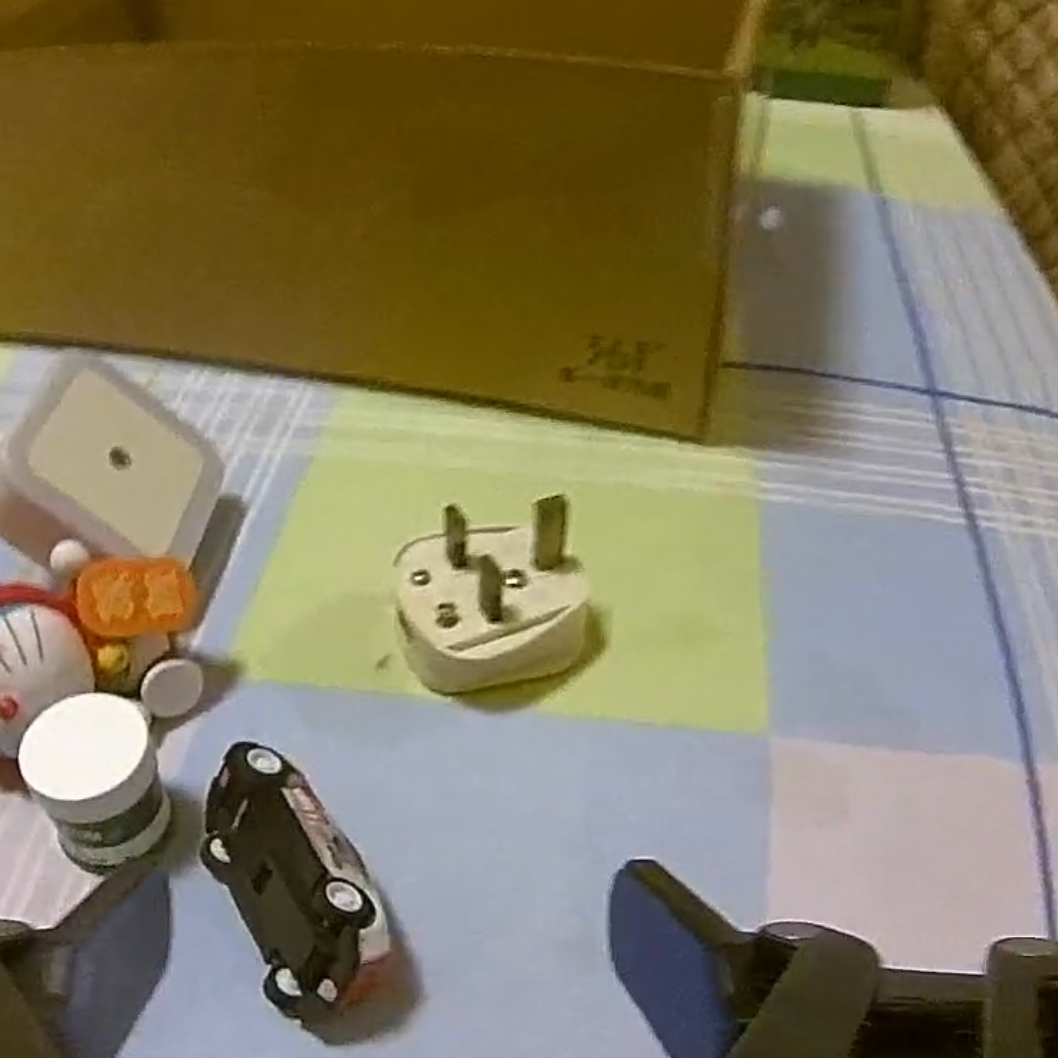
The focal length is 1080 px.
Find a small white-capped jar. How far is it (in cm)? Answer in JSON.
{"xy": [91, 778], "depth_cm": 22.9}
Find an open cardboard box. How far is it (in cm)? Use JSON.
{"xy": [305, 201], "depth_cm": 32.9}
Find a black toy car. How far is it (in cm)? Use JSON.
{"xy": [298, 894], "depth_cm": 19.7}
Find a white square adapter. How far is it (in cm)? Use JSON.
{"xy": [111, 470], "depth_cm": 29.4}
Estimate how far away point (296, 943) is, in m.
0.199
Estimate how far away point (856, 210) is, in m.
0.463
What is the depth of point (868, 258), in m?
0.430
